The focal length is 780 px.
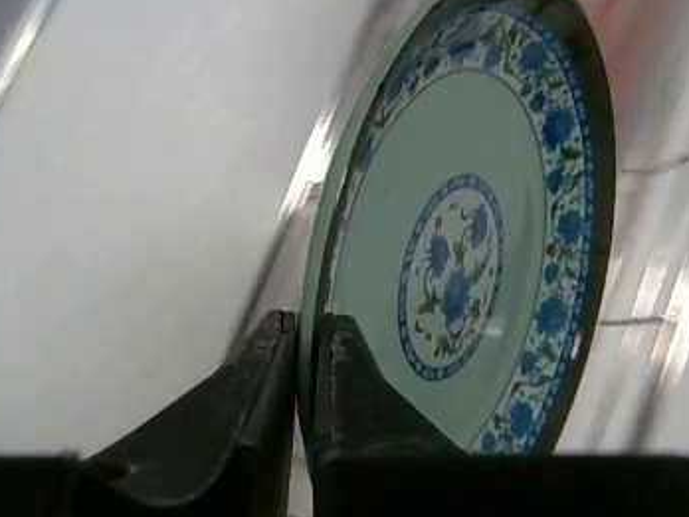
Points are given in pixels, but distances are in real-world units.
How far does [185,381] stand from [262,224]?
104mm

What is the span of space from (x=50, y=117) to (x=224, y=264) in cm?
14.5

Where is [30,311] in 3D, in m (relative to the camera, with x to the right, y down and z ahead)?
(-0.190, 0.032, 0.468)

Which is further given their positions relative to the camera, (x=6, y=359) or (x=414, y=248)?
(x=6, y=359)

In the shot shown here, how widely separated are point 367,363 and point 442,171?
90 mm

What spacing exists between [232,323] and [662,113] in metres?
0.298

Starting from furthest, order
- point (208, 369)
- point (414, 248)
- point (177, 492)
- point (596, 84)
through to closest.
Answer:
1. point (208, 369)
2. point (596, 84)
3. point (414, 248)
4. point (177, 492)

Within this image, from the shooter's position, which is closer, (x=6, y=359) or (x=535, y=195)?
(x=535, y=195)

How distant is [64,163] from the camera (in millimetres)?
480

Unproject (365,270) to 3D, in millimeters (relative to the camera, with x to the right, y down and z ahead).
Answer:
(5, 3, 177)

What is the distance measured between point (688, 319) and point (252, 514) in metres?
0.452

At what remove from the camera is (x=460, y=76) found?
0.603 ft

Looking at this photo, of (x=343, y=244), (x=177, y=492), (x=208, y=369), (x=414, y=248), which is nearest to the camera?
(x=177, y=492)

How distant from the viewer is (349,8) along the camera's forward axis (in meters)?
0.493

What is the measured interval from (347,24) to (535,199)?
0.300 metres

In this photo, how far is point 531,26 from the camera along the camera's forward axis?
0.630 ft

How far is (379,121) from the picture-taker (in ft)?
0.521

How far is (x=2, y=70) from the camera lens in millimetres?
488

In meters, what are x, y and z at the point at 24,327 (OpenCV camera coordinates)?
(-0.193, 0.042, 0.467)

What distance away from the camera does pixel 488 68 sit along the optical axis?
0.625 feet

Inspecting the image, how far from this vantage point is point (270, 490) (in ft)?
0.313

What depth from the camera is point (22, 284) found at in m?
0.470

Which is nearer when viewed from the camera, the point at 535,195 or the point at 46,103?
the point at 535,195
